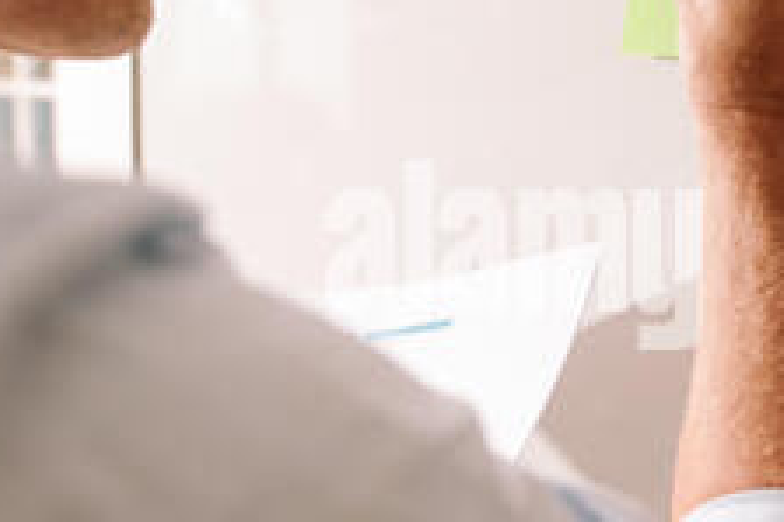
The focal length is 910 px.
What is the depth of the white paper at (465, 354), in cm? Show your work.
Edges: (318, 300), (591, 300)
Real size ≈ 19.9 cm
Apparent size = 591 − 318 = 273 px
Depth = focal length × real size ÷ apparent size = 910 × 19.9 ÷ 273 = 66.3 cm
